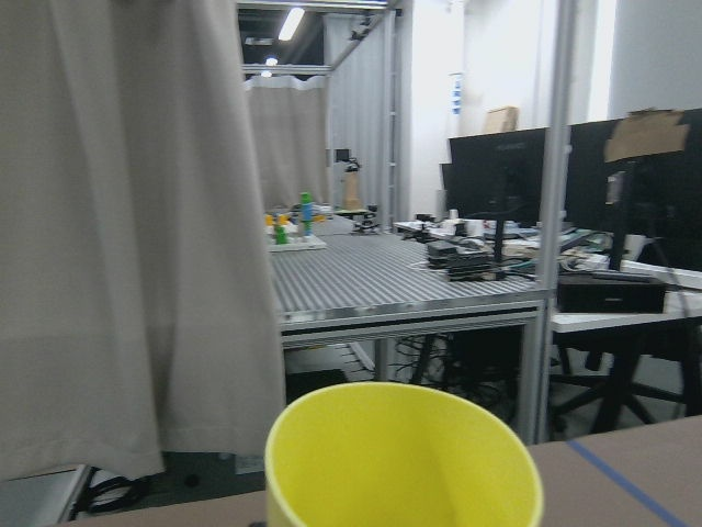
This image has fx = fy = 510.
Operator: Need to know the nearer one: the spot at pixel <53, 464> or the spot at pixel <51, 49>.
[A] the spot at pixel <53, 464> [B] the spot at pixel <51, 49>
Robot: B
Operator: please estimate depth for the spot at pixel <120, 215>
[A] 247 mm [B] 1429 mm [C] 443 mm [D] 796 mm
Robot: D
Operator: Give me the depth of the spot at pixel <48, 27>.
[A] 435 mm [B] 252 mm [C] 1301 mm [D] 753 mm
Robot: D
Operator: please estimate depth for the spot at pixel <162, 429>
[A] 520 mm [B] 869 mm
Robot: B
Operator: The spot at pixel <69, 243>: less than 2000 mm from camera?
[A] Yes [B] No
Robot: A
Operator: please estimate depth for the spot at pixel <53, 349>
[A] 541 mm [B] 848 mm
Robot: B
